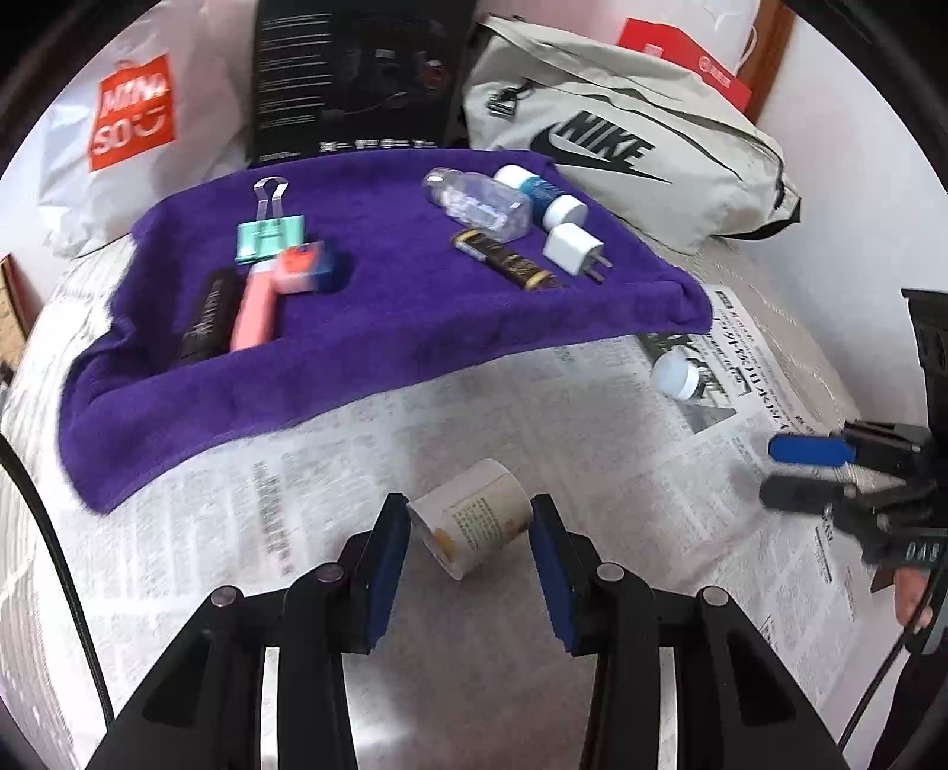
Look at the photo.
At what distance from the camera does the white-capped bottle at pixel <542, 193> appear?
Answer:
238 mm
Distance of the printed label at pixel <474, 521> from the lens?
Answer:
101 mm
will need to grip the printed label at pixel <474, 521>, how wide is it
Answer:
11 mm
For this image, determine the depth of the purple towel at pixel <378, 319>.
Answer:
133 mm
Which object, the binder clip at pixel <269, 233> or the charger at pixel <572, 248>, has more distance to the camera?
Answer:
The charger
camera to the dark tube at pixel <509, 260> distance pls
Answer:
209 mm
